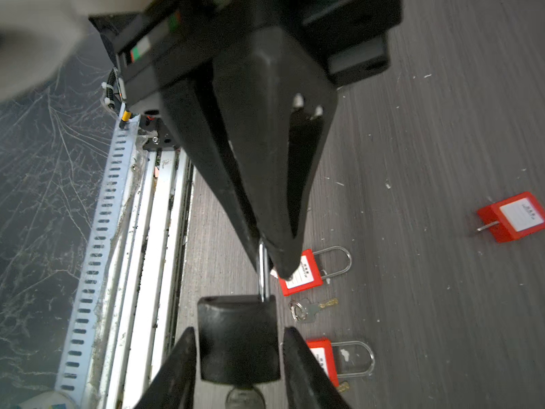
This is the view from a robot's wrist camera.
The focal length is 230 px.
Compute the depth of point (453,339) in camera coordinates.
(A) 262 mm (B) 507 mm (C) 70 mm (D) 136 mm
A

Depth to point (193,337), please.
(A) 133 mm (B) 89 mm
B

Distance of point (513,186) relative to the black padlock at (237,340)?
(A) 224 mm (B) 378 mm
B

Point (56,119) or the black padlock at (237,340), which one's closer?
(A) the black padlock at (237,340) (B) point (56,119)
A

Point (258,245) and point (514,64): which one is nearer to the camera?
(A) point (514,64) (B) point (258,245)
B

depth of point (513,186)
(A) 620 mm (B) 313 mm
B

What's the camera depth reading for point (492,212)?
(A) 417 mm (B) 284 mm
B

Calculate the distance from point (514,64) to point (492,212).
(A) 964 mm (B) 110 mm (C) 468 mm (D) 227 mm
D

